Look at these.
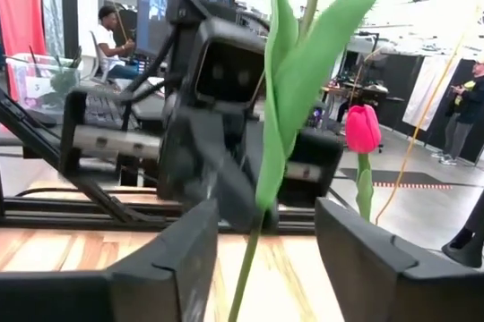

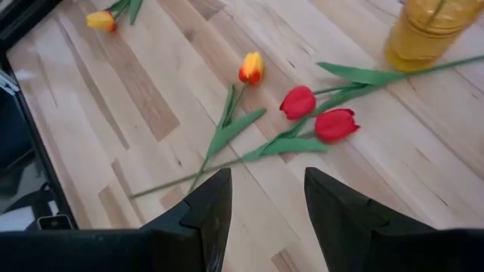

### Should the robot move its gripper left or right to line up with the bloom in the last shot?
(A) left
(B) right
B

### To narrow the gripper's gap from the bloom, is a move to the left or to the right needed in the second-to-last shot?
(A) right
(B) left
A

